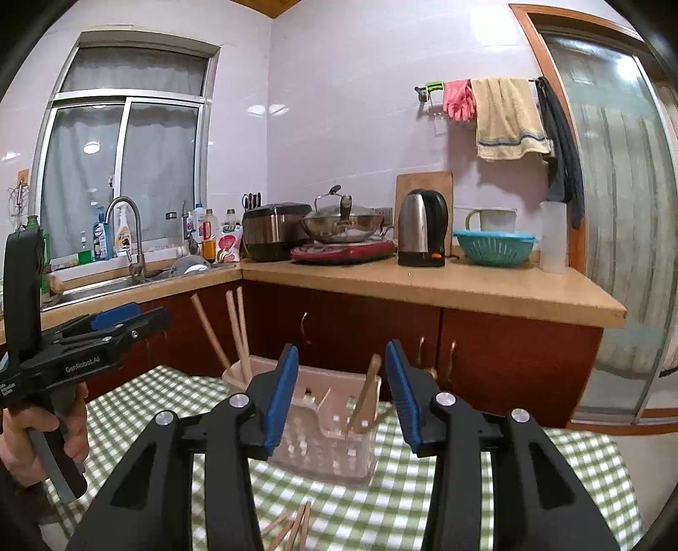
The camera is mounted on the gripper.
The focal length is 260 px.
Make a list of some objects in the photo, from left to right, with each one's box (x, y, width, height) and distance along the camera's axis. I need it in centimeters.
metal faucet: [105, 196, 41, 82]; 91.6 cm
red induction cooker: [291, 239, 105, 26]; 83.7 cm
wooden cutting board: [394, 171, 59, 85]; 94.6 cm
electric kettle: [398, 189, 50, 78]; 70.6 cm
teal plastic basket: [453, 230, 84, 37]; 66.3 cm
beige towel: [471, 78, 79, 83]; 66.6 cm

